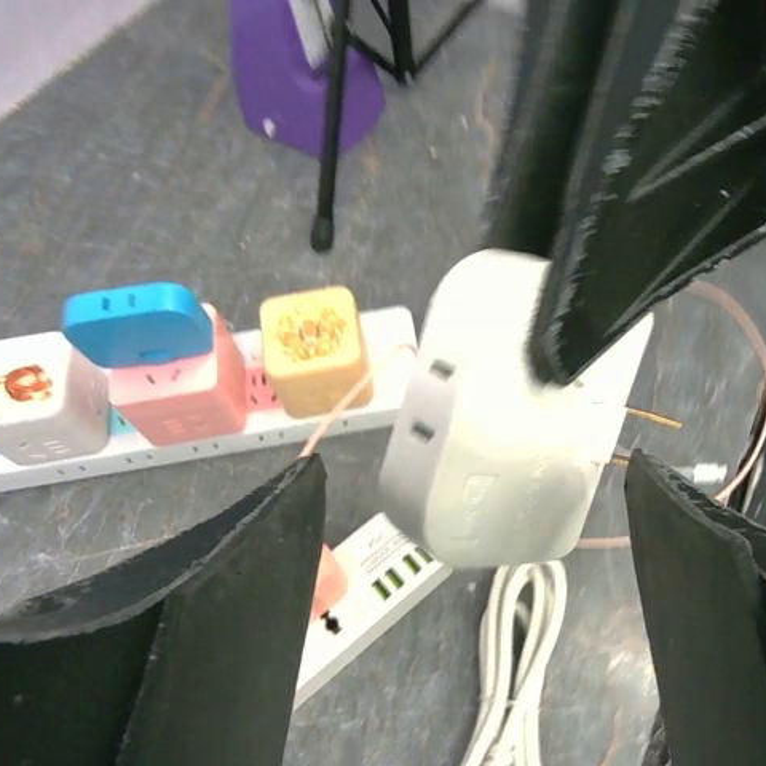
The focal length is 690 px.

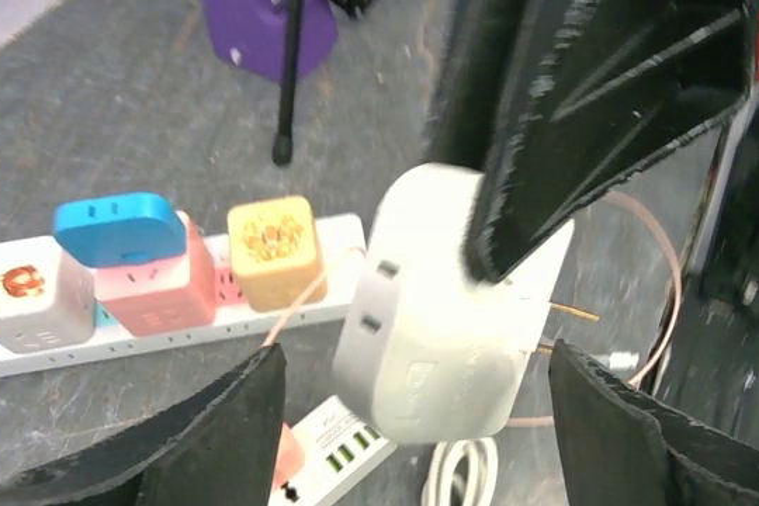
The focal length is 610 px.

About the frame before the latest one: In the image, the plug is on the left.
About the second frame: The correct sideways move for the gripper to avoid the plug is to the right.
